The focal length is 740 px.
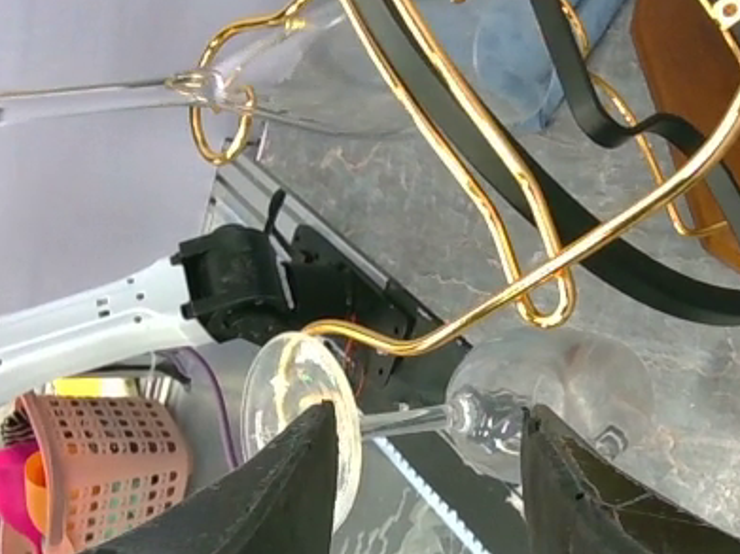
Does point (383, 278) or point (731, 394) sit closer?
point (731, 394)

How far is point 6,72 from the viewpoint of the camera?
0.748m

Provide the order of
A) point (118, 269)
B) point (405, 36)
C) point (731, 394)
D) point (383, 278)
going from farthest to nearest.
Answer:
point (118, 269)
point (383, 278)
point (731, 394)
point (405, 36)

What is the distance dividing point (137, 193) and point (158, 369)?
24.0 cm

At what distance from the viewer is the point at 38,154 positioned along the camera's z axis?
31.34 inches

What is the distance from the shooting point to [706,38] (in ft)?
1.298

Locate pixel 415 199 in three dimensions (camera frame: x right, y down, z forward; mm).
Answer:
(38, -62, 608)

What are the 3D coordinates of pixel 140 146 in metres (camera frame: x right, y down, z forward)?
(-0.248, -0.141, 0.848)

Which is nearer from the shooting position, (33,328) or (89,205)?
(33,328)

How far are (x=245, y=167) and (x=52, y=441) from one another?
370 mm

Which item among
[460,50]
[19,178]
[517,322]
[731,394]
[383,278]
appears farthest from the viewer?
[19,178]

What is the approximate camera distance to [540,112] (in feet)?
1.622

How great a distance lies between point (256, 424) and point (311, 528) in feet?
0.497

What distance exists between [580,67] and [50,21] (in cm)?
65.5

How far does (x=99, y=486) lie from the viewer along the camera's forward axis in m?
0.842

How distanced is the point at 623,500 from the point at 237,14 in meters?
0.827

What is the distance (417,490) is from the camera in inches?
22.87

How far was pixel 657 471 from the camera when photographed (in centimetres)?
41.4

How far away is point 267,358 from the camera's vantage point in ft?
0.848

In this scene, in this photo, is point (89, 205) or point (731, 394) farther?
point (89, 205)

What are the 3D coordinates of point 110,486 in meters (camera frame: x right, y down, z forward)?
(-0.295, 0.241, 0.851)

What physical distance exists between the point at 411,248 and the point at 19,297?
48.7 centimetres

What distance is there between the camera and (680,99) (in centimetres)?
40.6
